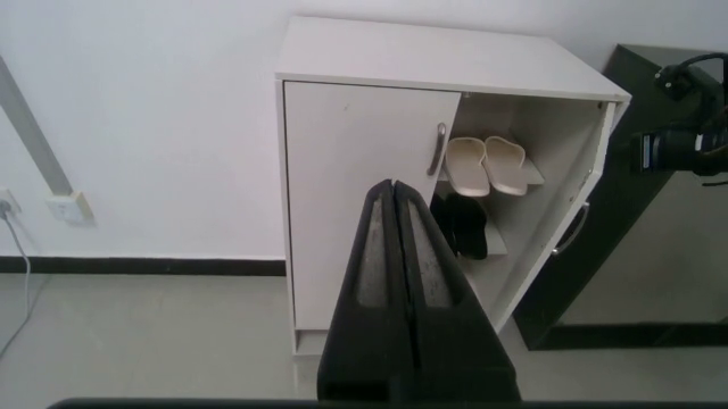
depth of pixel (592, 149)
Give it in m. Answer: 0.485 metres
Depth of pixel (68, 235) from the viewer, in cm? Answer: 82.4 centimetres
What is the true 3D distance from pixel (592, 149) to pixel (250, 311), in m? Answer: 0.754 metres
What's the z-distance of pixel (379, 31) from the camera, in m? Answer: 0.534 metres
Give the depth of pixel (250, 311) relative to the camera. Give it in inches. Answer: 34.3 inches
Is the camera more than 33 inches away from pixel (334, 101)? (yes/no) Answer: no
